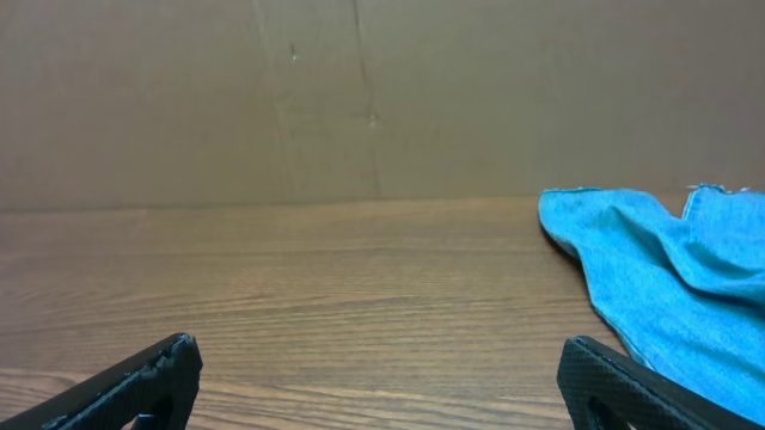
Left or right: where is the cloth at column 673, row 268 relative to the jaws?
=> Right, no doubt.
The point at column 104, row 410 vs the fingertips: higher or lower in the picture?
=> The point at column 104, row 410 is lower in the picture.
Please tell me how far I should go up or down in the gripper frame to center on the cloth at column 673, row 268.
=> Go 5.0in down.
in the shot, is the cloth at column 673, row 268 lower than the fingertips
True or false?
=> False.
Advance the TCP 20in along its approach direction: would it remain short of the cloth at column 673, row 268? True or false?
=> False.
